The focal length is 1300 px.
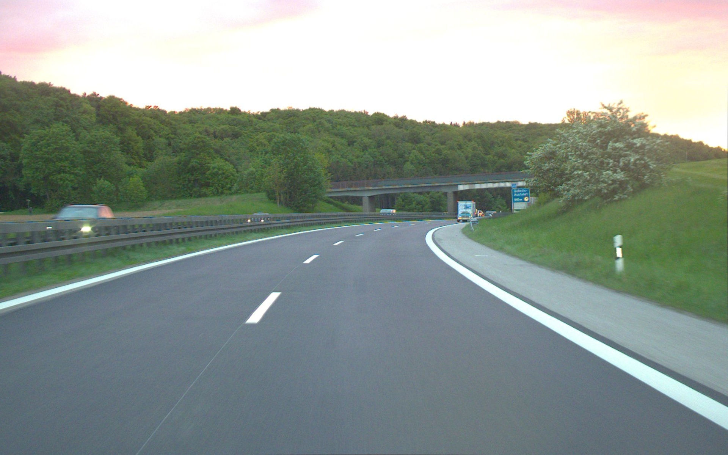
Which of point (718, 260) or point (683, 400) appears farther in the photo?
point (718, 260)

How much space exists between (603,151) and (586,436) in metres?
49.5

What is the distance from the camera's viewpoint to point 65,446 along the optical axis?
8.05 metres

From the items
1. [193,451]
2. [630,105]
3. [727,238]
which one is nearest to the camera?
[193,451]

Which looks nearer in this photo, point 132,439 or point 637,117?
point 132,439

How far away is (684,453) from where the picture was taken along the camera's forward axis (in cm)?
800

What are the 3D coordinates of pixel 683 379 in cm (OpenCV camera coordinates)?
(281, 136, 1137)

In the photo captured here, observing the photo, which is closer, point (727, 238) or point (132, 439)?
point (132, 439)

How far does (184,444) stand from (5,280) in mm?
15144

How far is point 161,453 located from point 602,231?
3721 centimetres

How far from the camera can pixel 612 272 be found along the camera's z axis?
85.2ft

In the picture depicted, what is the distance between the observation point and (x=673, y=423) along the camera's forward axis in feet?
29.7

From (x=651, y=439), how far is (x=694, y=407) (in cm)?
142

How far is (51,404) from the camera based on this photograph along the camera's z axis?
978 centimetres

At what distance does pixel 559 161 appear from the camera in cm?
6657

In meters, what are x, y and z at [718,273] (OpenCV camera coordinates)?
(6.20, 0.87, 22.56)

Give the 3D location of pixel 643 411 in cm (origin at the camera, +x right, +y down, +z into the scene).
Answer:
(209, 139, 965)

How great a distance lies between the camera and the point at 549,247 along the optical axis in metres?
39.6

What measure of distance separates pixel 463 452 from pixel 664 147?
4983 cm

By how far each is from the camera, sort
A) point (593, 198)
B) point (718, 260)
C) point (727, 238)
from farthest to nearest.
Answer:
point (593, 198), point (727, 238), point (718, 260)

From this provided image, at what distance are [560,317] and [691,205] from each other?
25.2m

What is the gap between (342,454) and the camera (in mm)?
7917

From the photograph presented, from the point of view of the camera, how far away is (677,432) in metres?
8.75
